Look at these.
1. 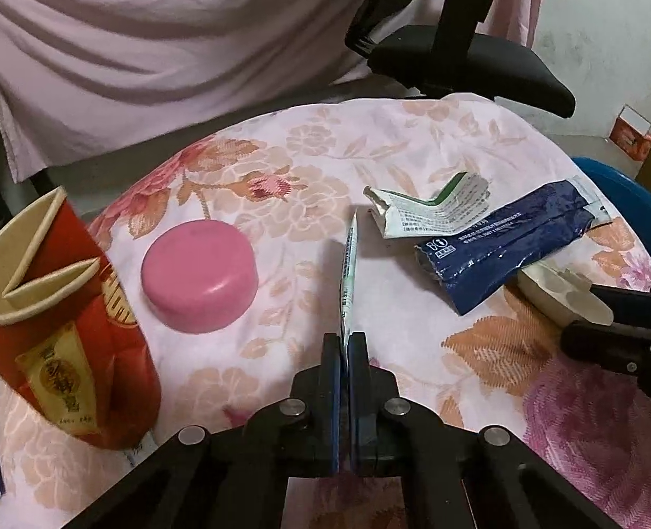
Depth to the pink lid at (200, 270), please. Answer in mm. 132 millimeters.
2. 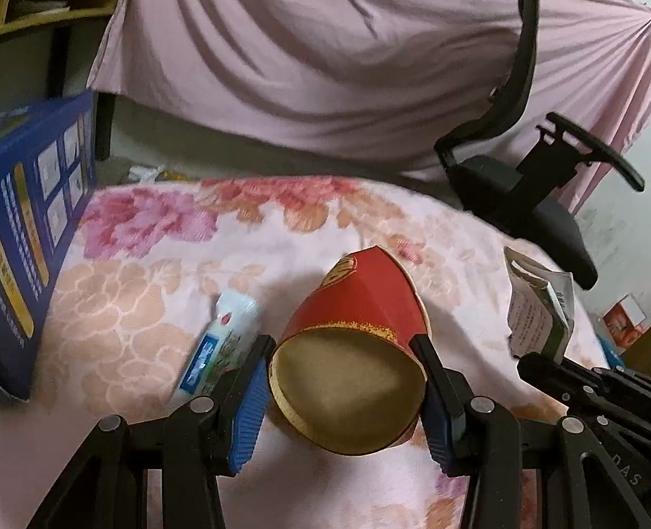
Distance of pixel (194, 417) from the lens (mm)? 71 millimeters.
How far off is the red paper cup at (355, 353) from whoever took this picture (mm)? 93 millimeters.
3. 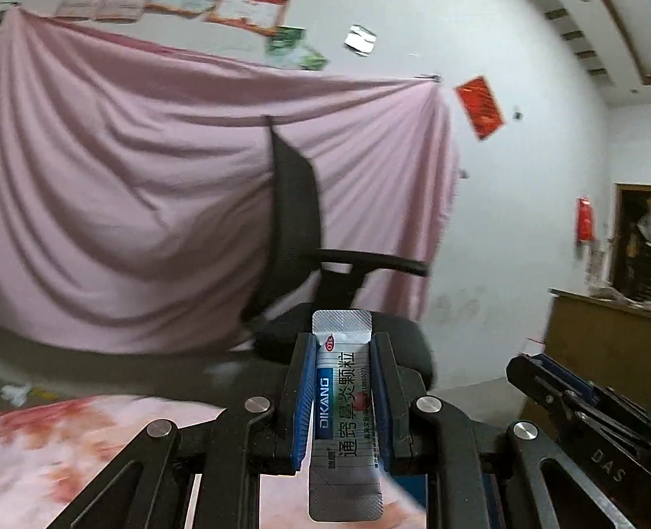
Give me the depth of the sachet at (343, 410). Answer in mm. 99 millimeters.
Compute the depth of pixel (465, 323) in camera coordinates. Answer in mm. 1619 millimeters.
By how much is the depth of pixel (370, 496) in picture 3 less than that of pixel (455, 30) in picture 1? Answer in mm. 288 millimeters.
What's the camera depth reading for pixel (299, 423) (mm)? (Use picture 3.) 72 millimeters.
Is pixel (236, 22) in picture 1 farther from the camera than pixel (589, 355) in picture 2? Yep.
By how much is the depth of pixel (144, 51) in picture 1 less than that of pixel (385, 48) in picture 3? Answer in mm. 561 millimeters.
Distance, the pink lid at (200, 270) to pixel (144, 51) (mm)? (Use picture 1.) 871 millimeters.
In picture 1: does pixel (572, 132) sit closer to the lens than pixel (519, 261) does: Nope.
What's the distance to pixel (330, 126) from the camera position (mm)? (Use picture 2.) 914 millimeters.
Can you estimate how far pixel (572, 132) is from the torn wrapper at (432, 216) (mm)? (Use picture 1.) 1925 millimeters.
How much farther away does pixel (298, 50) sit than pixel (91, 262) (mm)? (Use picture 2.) 624 millimeters.
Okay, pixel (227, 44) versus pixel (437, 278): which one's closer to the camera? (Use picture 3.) Pixel (227, 44).
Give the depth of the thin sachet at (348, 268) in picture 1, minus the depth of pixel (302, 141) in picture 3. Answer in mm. -932 millimeters.
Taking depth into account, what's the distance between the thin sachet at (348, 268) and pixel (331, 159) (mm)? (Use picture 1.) 96 millimeters.
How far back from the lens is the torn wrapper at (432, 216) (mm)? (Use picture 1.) 154 millimeters.
